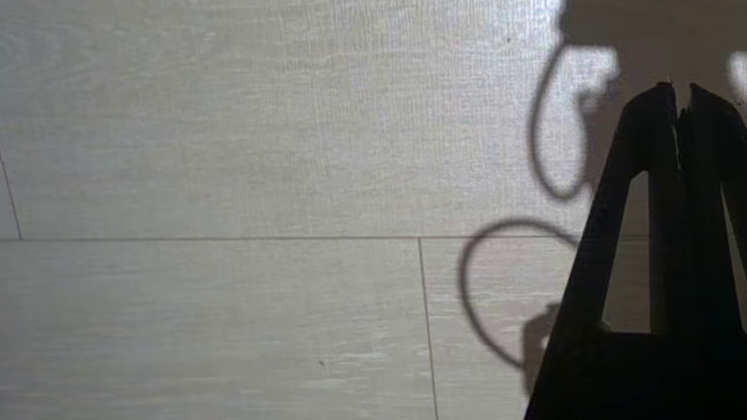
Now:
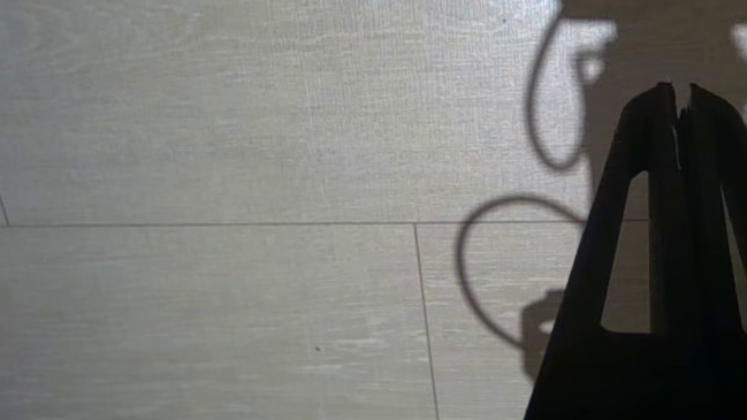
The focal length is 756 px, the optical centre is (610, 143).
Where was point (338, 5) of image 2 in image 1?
[349, 24]
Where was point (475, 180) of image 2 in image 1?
[479, 195]
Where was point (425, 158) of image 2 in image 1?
[430, 173]
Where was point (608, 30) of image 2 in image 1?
[608, 60]
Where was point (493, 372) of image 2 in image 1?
[494, 386]
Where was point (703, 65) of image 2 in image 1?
[701, 83]
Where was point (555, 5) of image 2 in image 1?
[558, 35]
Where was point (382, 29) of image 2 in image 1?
[391, 48]
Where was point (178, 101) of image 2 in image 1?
[192, 118]
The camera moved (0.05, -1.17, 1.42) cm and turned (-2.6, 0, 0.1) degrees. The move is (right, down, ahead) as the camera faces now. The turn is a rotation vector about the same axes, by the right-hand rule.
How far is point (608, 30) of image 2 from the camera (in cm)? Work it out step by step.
Same point in image 1: (608, 60)
Lens distortion: small
Without the rotation = (608, 60) rotated by (2.6, 0, -0.1) degrees = (608, 25)
Parallax in y = 25 − 30 = -5 px, too small to triangulate
Depth ≈ 46.5 cm
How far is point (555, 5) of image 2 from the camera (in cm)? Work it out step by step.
Same point in image 1: (558, 35)
Lens distortion: small
Without the rotation = (558, 35) rotated by (2.6, 0, -0.1) degrees = (557, 0)
Parallax in y = 0 − 5 = -5 px, too small to triangulate
Depth ≈ 46.1 cm
